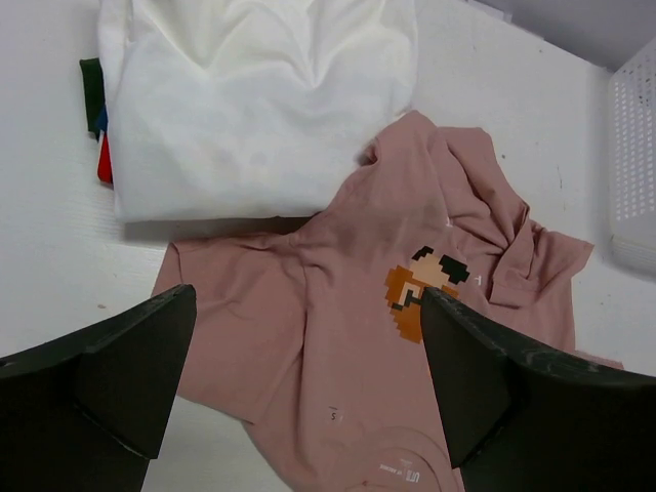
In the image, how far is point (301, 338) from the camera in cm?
41.9

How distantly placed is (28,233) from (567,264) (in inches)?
23.51

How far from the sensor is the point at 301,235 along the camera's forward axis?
380mm

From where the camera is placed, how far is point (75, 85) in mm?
381

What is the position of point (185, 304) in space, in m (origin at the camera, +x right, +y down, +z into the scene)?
(-0.047, 0.019, 0.140)

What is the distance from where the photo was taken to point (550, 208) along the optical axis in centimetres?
57.7

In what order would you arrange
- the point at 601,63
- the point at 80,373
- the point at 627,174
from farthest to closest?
the point at 601,63
the point at 627,174
the point at 80,373

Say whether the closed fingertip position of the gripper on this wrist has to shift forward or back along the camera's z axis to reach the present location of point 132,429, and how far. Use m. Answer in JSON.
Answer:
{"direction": "back", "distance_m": 0.048}

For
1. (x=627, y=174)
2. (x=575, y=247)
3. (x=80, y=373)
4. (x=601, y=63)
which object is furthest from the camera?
(x=601, y=63)

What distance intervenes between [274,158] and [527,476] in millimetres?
292

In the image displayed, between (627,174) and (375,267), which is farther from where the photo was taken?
(627,174)

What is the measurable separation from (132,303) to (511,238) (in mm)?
448

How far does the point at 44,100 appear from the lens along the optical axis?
1.214 feet

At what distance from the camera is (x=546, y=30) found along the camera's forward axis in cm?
62.4

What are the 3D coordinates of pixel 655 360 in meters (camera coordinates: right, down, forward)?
(0.515, 0.170, 0.612)

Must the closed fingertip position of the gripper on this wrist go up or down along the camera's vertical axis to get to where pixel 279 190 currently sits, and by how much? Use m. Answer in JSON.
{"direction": "up", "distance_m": 0.066}

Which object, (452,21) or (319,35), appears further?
(452,21)

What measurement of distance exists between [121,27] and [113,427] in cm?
33.5

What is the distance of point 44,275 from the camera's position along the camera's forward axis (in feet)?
1.157

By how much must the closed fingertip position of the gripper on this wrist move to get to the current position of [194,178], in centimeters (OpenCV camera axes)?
(-9.5, -7.3, 16.9)

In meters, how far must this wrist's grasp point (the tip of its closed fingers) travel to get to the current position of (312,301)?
0.279

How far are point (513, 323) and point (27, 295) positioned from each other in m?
0.541

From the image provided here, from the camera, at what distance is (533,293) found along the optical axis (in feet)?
1.726

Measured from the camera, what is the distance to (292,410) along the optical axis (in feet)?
1.339

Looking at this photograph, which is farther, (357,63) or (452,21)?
(452,21)

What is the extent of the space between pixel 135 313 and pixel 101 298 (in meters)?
0.294

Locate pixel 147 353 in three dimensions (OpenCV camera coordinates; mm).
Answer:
(-48, 28, 110)
